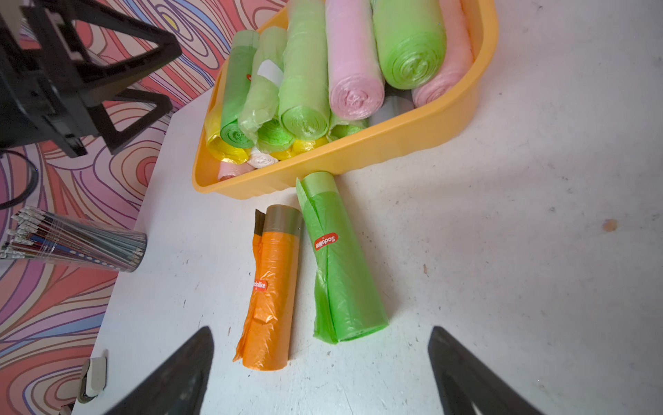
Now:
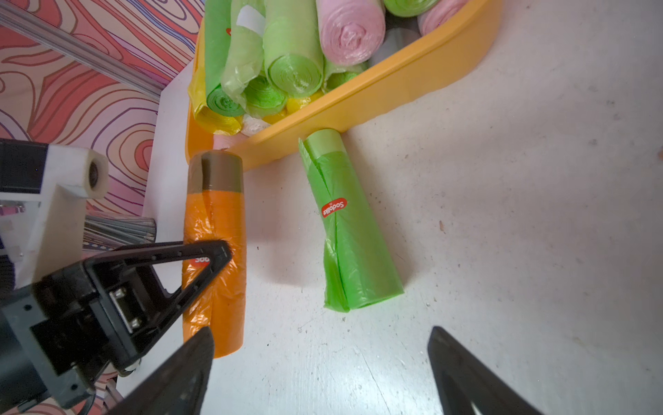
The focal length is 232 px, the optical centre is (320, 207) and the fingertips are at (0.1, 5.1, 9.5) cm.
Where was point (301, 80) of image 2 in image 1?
[309, 126]
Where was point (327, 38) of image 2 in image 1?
[335, 98]
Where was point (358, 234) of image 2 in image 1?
[348, 268]
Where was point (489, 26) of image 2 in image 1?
[468, 106]
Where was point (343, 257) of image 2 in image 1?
[333, 287]
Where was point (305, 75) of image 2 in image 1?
[313, 123]
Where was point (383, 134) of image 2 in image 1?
[378, 180]
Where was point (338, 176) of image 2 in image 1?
[331, 213]
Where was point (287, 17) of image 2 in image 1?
[303, 76]
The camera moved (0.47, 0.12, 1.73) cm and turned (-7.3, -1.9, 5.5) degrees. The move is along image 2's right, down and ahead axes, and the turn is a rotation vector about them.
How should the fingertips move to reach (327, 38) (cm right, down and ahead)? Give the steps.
Match in image 1: (335, 98)
Lens distortion: small, but non-square pixels can throw off triangulation
Estimated depth ≈ 17.0 cm
Right of the camera ≈ 0.6 cm
Down from the camera ≈ -11.5 cm
Offset = (right, down, depth) - fingertips = (0.6, -11.5, 17.0) - (0.1, 5.1, 9.5) = (0.5, -16.6, 7.5) cm
If I closed now, would that point be between the fingertips? no
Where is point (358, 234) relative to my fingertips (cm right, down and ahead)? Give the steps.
Match in image 1: (348, 268)
Lens distortion: small
Without the rotation = (348, 268) rotated by (7.3, 1.9, -5.5) degrees = (359, 234)
Shift in x = 359 - 358 = 1 px, too small to triangulate
Estimated depth ≈ 18.1 cm
Right of the camera = (x - centre x) × depth / focal length = (358 - 320) × 18.1 / 232 = 3.0 cm
Down from the camera = (y - centre y) × depth / focal length = (234 - 207) × 18.1 / 232 = 2.1 cm
Offset = (right, down, depth) - fingertips = (3.0, 2.1, 18.1) - (0.1, 5.1, 9.5) = (2.9, -3.0, 8.6) cm
If I closed now, would that point be between the fingertips? no
